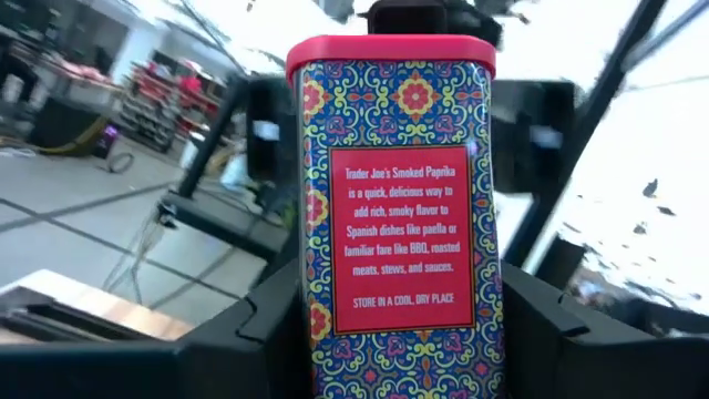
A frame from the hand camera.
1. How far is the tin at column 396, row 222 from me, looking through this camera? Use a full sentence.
In camera coordinates, the tin at column 396, row 222 has a depth of 7 centimetres.
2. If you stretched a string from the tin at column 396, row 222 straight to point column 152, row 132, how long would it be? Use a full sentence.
The segment joining the tin at column 396, row 222 and point column 152, row 132 has a length of 562 centimetres.
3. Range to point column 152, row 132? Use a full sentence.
Point column 152, row 132 sits 485 centimetres from the camera.
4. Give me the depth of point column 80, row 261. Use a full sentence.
From the lens, point column 80, row 261 is about 236 centimetres away.
